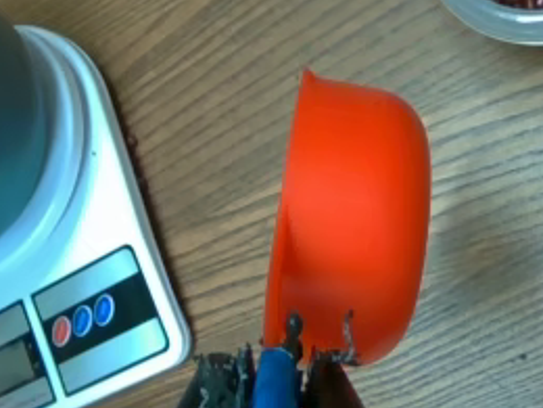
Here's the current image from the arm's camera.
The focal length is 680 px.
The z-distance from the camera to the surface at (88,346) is 0.351 m.
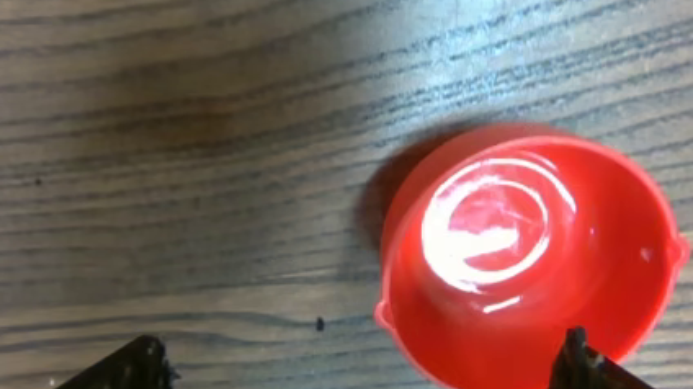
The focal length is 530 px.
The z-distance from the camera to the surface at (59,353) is 0.151 m.
